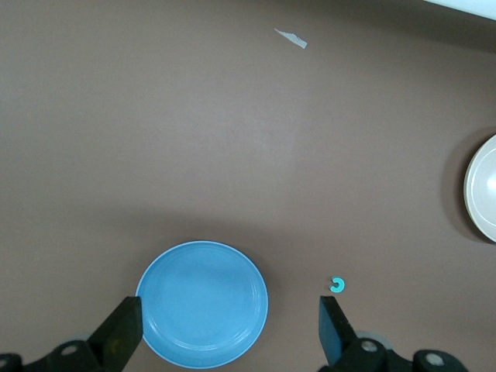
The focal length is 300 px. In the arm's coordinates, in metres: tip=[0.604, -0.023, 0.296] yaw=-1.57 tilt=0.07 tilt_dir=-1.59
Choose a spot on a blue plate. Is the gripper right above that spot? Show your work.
Blue plate: pixel (202, 291)
Where the gripper would land: (229, 212)
Gap right in the image: about -0.045 m
Gap up in the image: about -0.122 m
Image right, in the arm's axes = (cos(yaw), sin(yaw)) = (cos(-1.57), sin(-1.57)) = (0.001, -1.000)
Image up, in the arm's axes = (-sin(yaw), cos(yaw)) = (1.000, 0.001)
Move = gap right * image right + gap up * image up = -0.045 * (0.001, -1.000) + (-0.122) * (1.000, 0.001) = (-0.122, 0.045) m
Goal = tip + move = (0.604, -0.023) + (-0.122, 0.045) = (0.482, 0.022) m
Distance to move = sqrt((-0.122)^2 + 0.045^2) = 0.130 m
Lined up (within 0.02 m)? 0.130 >= 0.02, so no
